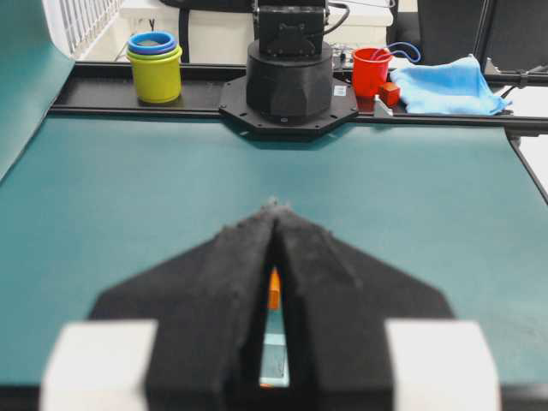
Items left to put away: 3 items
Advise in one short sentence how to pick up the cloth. Pinch a raised fold of the cloth and lift it gently.
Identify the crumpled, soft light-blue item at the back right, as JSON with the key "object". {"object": "cloth"}
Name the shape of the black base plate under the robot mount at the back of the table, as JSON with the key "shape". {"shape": "octagon"}
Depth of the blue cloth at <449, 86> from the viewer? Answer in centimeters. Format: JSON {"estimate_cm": 91.1}
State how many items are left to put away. 3 items
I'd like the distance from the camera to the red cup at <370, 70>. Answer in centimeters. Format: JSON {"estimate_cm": 87.4}
